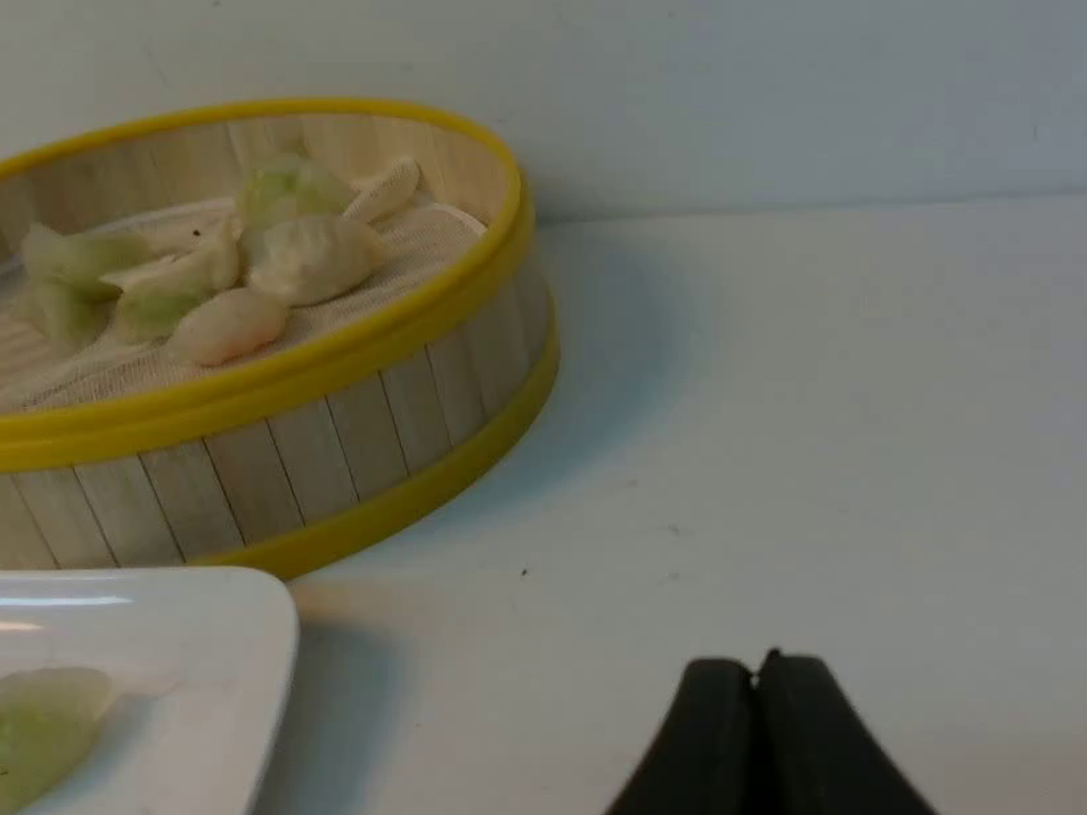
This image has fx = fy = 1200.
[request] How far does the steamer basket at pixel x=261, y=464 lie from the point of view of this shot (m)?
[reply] 0.362 m.
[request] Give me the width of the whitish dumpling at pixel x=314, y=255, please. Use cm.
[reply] 3.4 cm.
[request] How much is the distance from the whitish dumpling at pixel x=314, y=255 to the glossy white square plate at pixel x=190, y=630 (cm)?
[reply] 17.6 cm.
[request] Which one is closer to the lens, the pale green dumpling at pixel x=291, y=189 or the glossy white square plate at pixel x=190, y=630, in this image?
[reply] The glossy white square plate.
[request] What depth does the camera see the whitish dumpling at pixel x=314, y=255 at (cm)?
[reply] 46.9 cm.
